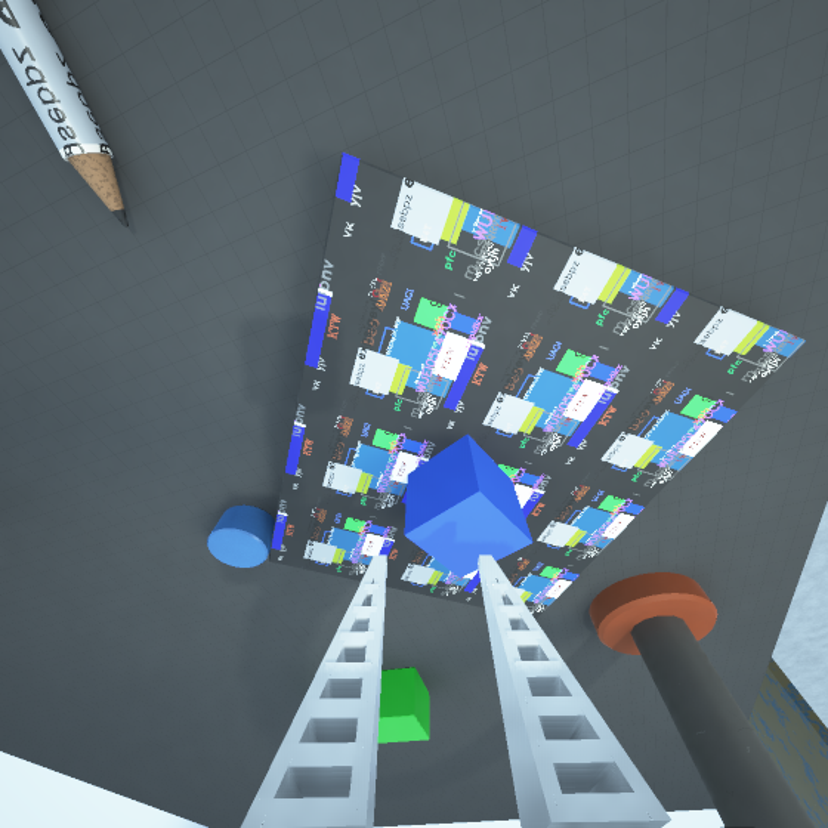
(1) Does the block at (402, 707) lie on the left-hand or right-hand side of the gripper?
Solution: left
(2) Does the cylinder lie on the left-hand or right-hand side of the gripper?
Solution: left
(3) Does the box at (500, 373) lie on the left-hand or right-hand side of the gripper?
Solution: right
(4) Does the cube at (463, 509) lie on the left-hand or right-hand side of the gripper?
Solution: right
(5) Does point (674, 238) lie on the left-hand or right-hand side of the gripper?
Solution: right
